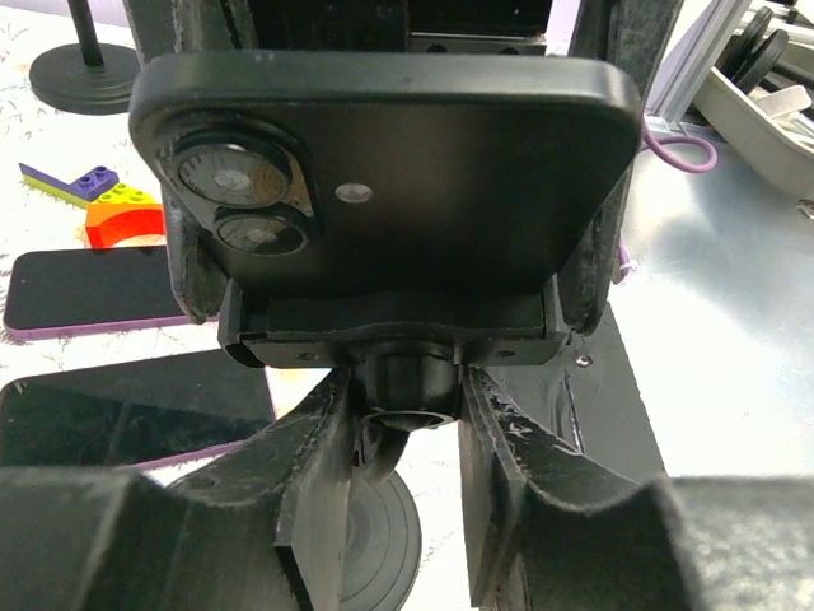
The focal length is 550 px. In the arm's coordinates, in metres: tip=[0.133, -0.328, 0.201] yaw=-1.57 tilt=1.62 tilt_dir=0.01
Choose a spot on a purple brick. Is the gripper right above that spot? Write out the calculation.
Purple brick: pixel (98, 181)
Going straight down, the gripper lands at: (354, 590)
Gap right in the image ~ -0.225 m
Gap up in the image ~ 0.272 m
Image right, in the arm's axes = (cos(yaw), sin(yaw)) = (cos(-1.57), sin(-1.57)) = (0.001, -1.000)
Image up, in the arm's axes = (-sin(yaw), cos(yaw)) = (1.000, 0.001)
Move = gap right * image right + gap up * image up = -0.225 * (0.001, -1.000) + 0.272 * (1.000, 0.001) = (0.272, 0.225) m
Goal = tip + move = (0.133, -0.328) + (0.272, 0.225) = (0.405, -0.103) m
Length of the move = sqrt(0.272**2 + 0.225**2) = 0.353 m
Lined up (within 0.02 m)? 0.353 >= 0.02, so no
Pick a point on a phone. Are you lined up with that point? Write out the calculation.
Phone: pixel (83, 292)
Going straight down, the gripper lands at: (354, 590)
Gap right in the image ~ -0.198 m
Gap up in the image ~ 0.168 m
Image right, in the arm's axes = (cos(yaw), sin(yaw)) = (cos(-1.57), sin(-1.57)) = (0.001, -1.000)
Image up, in the arm's axes = (-sin(yaw), cos(yaw)) = (1.000, 0.001)
Move = gap right * image right + gap up * image up = -0.198 * (0.001, -1.000) + 0.168 * (1.000, 0.001) = (0.168, 0.198) m
Goal = tip + move = (0.133, -0.328) + (0.168, 0.198) = (0.301, -0.130) m
Length of the move = sqrt(0.168**2 + 0.198**2) = 0.260 m
Lined up (within 0.02 m)? 0.260 >= 0.02, so no
